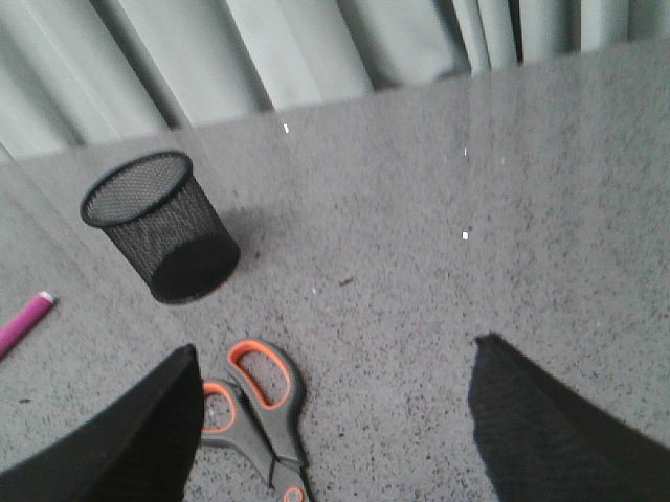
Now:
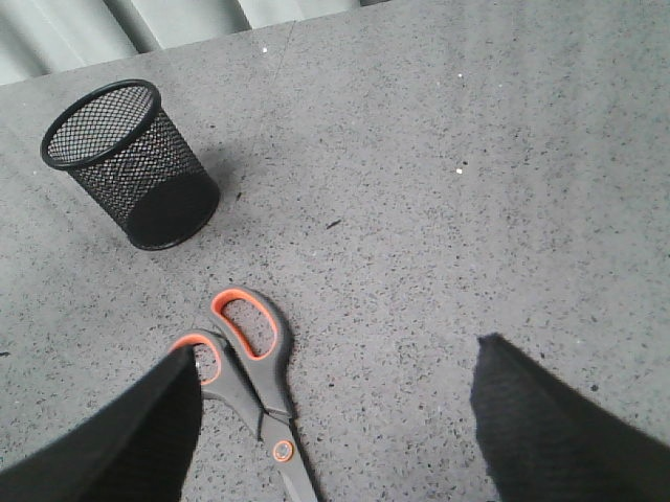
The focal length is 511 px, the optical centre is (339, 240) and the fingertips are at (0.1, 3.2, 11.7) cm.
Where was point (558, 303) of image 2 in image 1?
[560, 359]
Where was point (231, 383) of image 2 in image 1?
[245, 431]
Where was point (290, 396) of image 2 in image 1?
[301, 445]
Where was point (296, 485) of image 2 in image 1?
out of view
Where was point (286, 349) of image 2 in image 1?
[298, 399]
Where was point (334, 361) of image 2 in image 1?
[345, 412]
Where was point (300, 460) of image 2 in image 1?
out of view
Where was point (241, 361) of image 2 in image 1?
[255, 410]
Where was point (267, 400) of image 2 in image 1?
[279, 447]
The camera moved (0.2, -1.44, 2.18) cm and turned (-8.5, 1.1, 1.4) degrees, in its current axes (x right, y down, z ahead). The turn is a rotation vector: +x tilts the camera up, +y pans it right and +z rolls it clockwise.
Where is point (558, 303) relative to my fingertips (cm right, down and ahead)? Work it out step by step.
In image 1: (560, 359)
Lens distortion: small
With the camera's turn undone = (560, 359) rotated by (8.5, -1.1, -1.4) degrees = (546, 275)
Disparity in y = 275 - 303 = -28 px
Pixels from centre = 275 - 240 = 35 px
Depth = (focal length · move down - pixels from centre · move ahead) / disparity = (511 · (-1.44) - 35 · 2.18) / (-28) = (-735.84 - 76.3) / (-28) = -812.14 / (-28) = 29.0 cm
Right of the camera = (x - centre x) · depth / focal length = (558 - 339) · 29.0 / 511 = 12.4 cm
Down from the camera = (y - centre y) · depth / focal length = (303 - 240) · 29.0 / 511 = 3.6 cm
From the fingertips = (right, down, depth) - fingertips = (12.4, 3.6, 29.0) - (0.1, 3.2, 11.7) = (12.3, 0.4, 17.3) cm
Between the fingers? no
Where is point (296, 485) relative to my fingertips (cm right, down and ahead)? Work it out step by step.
In image 1: out of view, so can't triangulate
Depth by eye ≈ 25.3 cm
Right of the camera = (x - centre x) · depth / focal length = (296 - 339) · 25.3 / 511 = -2.1 cm
Down from the camera = (y - centre y) · depth / focal length = (485 - 240) · 25.3 / 511 = 12.1 cm
From the fingertips = (right, down, depth) - fingertips = (-2.1, 12.1, 25.3) - (0.1, 3.2, 11.7) = (-2.2, 8.9, 13.6) cm
Between the fingers? no
